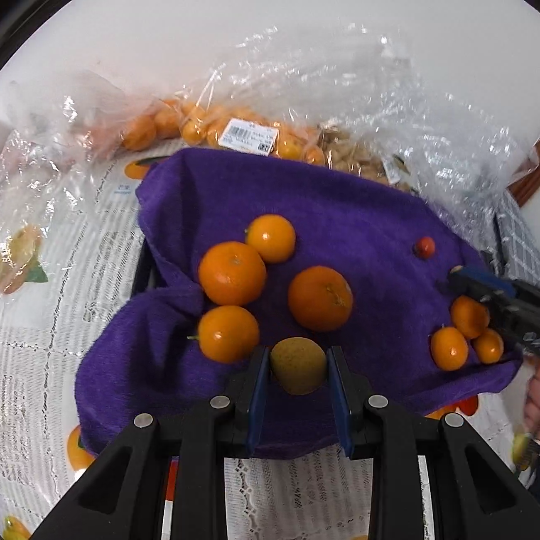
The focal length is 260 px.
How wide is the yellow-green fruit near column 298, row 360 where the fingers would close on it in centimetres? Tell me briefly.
Around 2.6 centimeters across.
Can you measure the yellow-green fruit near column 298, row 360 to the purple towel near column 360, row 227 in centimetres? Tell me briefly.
Best guess: 16.5 centimeters.
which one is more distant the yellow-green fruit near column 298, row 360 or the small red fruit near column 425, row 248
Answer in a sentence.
The more distant is the small red fruit.
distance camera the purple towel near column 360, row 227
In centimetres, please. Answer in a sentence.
I'd estimate 23.9 centimeters.
